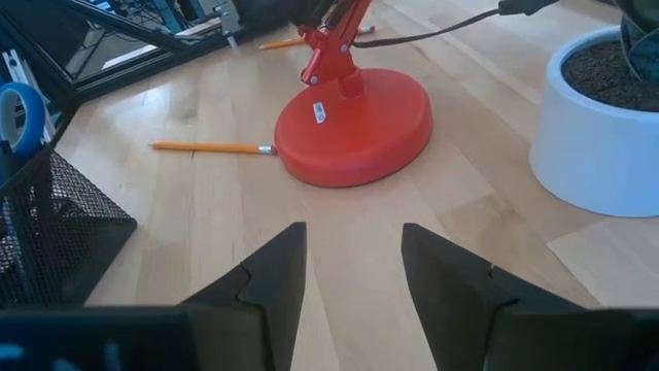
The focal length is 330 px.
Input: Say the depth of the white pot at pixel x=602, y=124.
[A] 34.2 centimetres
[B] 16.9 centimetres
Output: [B] 16.9 centimetres
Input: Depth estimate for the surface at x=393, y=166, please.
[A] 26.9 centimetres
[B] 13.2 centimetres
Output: [A] 26.9 centimetres
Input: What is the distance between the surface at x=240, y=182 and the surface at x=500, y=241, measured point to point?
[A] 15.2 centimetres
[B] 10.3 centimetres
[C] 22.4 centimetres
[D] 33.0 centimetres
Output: [C] 22.4 centimetres
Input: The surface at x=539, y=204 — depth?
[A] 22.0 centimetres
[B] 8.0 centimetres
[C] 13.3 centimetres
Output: [A] 22.0 centimetres
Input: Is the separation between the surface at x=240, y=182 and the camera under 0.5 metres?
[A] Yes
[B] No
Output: [A] Yes
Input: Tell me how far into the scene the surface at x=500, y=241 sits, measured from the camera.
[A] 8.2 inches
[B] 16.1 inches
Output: [A] 8.2 inches
